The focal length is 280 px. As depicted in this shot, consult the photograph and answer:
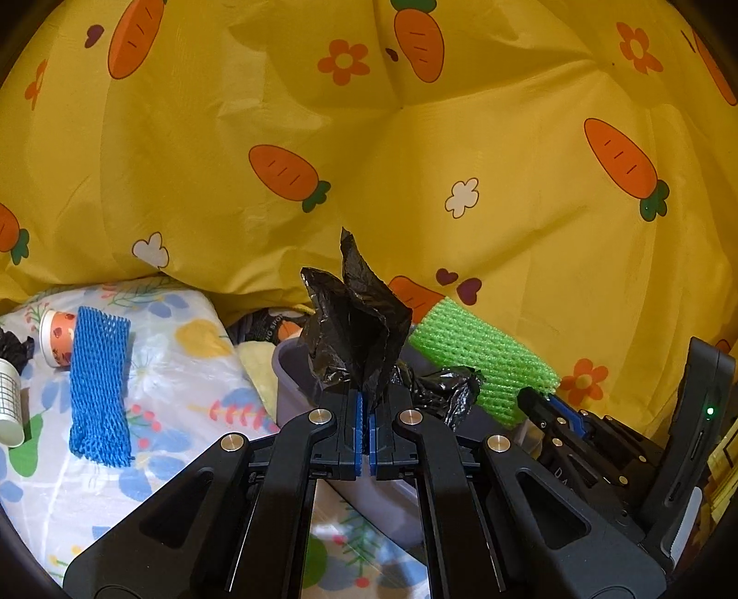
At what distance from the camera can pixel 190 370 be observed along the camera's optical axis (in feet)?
0.883

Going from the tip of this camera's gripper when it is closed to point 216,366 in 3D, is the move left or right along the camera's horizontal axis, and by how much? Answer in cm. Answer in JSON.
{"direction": "left", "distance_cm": 17.6}

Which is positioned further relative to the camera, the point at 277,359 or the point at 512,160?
the point at 512,160

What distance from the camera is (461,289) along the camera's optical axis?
0.456 meters

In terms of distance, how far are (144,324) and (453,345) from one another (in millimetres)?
367

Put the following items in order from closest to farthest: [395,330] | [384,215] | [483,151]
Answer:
[395,330] → [483,151] → [384,215]

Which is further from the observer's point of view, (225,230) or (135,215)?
(225,230)

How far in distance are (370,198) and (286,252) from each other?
0.628ft

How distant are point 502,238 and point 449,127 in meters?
0.211

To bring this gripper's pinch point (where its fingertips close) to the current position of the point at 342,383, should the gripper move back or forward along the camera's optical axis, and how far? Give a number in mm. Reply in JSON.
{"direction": "back", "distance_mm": 31}

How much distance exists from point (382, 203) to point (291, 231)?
178 millimetres

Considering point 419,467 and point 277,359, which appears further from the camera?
point 277,359

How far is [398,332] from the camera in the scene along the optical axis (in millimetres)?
92

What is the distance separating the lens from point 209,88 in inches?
11.28

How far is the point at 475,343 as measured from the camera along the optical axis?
0.666ft

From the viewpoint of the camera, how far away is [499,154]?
35.8 cm

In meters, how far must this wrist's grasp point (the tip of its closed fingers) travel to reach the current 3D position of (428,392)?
0.067

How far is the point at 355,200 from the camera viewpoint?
523 mm

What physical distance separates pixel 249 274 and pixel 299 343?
258mm

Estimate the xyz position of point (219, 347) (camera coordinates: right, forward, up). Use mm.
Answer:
(-185, 319, -69)

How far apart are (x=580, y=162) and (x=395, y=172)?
0.327 metres

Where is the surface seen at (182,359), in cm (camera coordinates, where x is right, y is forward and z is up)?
(-21.6, 27.5, -7.8)

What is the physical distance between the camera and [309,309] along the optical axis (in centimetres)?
57.2

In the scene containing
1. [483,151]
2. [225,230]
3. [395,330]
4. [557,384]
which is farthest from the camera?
[225,230]

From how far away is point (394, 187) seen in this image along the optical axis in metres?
0.492

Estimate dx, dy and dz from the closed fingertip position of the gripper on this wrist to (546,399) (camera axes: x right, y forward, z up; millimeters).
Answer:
(128, 27, -40)

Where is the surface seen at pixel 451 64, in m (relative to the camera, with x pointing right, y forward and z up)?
(0.133, 0.312, 0.355)
